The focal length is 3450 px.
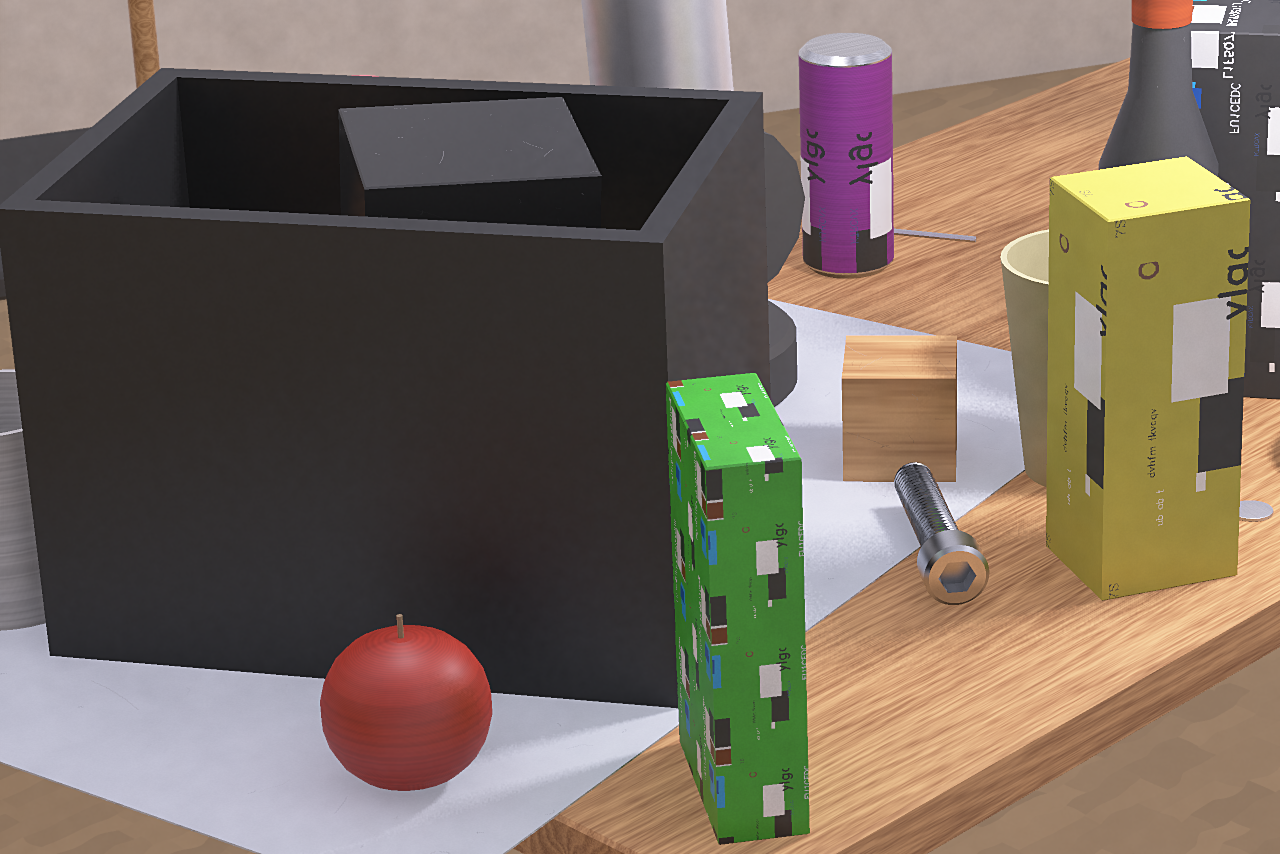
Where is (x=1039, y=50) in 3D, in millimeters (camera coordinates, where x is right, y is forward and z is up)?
(614, 5302, 579)

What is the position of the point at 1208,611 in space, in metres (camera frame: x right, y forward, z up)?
(0.263, 1.592, -0.085)

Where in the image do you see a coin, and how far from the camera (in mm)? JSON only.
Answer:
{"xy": [1254, 511], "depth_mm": 1683}

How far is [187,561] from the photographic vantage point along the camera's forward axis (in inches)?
61.25

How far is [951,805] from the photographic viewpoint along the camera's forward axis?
1461 mm

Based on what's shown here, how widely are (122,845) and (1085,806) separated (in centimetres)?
91.7

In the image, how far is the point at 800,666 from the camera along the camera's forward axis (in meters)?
1.390

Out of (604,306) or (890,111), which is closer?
(604,306)

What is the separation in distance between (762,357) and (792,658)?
291 mm

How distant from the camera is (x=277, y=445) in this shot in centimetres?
152.0

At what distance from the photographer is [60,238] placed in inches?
59.22

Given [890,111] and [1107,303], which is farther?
[890,111]

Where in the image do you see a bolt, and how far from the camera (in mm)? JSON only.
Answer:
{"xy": [940, 539], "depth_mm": 1602}

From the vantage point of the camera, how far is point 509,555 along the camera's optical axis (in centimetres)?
151.4

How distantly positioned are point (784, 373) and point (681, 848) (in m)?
0.454

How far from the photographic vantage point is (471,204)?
1.512m

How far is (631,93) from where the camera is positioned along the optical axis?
1.618 meters

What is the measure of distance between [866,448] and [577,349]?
11.83 inches
